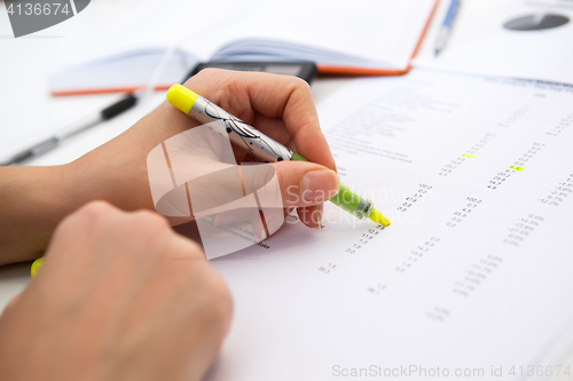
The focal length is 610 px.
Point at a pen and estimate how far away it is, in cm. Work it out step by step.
Pixel: (264, 147)
Edges: (170, 89), (387, 224)
Span in pixels = sqrt((387 - 170)**2 + (224 - 89)**2) = 256 px
True span ~ 12.5 cm
Depth = focal length * true span / span in pixels = 610 * 12.5 / 256 = 29.8 cm
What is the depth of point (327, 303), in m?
0.253
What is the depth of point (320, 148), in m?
0.308
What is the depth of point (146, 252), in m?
0.224
